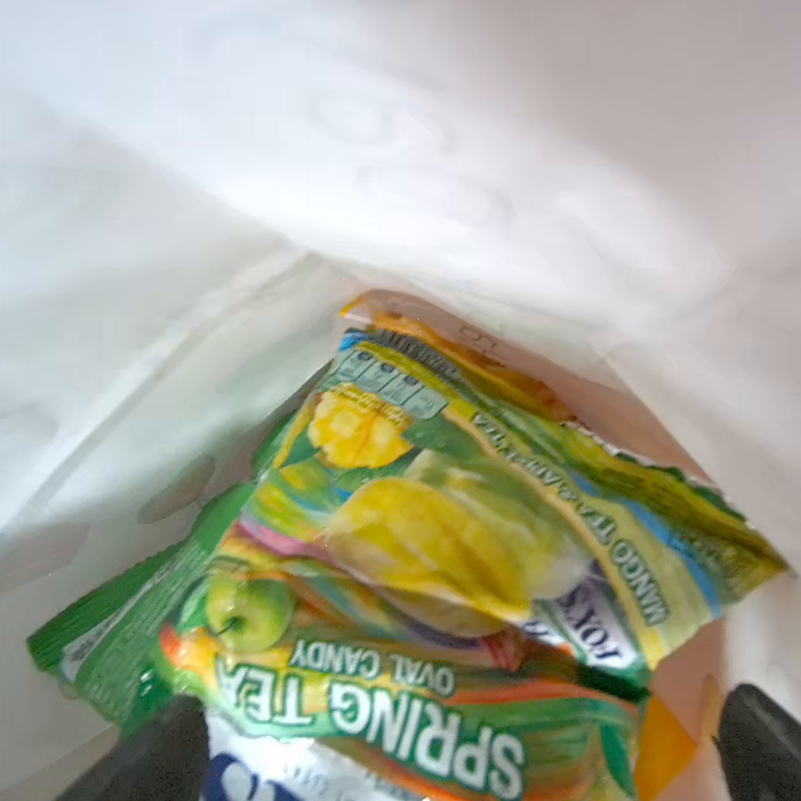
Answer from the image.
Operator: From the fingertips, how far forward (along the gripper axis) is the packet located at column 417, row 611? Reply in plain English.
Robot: Roughly 1.1 inches ahead of the tips.
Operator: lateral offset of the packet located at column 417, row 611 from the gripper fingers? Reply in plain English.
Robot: 0.3 inches left, approximately.
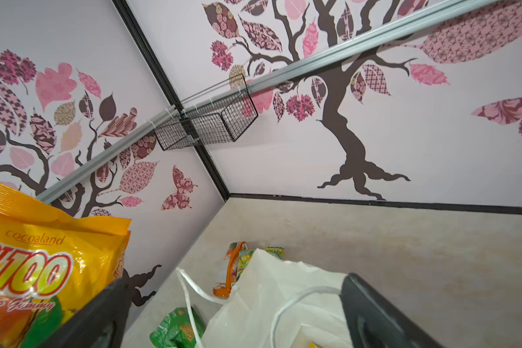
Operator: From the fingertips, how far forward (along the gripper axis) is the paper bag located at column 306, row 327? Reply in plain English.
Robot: Roughly 6.4 inches ahead of the tips.
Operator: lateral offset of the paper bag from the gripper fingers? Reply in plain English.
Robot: 5.1 inches right, approximately.
